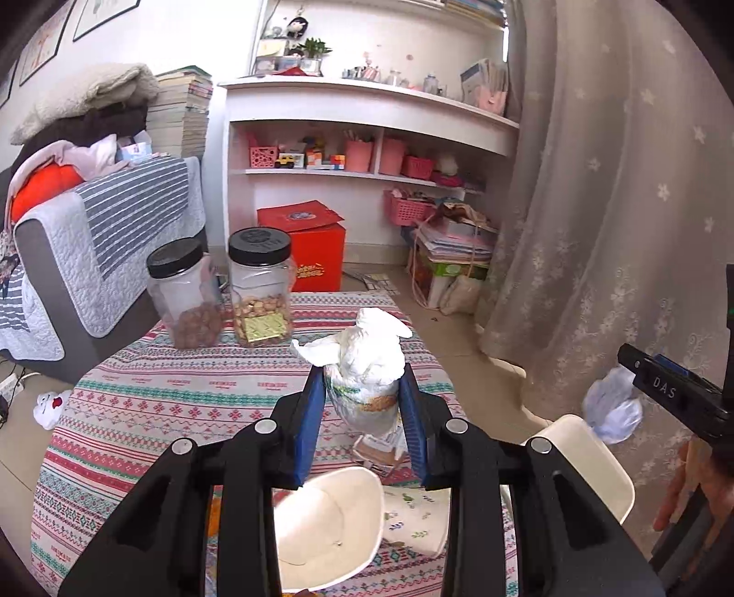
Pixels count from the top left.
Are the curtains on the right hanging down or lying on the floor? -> The curtains are hanging down.
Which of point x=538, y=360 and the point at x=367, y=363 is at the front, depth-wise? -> point at x=367, y=363
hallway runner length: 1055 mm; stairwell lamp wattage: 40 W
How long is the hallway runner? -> 1055 mm
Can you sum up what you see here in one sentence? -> A gripper holds a crumpled white item above a table with a patterned cloth, two clear jars and a pale container, with a sofa, shelves and a curtain around it.
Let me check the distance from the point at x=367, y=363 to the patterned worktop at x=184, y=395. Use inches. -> 13.3
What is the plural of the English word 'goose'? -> Geese
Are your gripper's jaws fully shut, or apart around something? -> Apart, around a white item
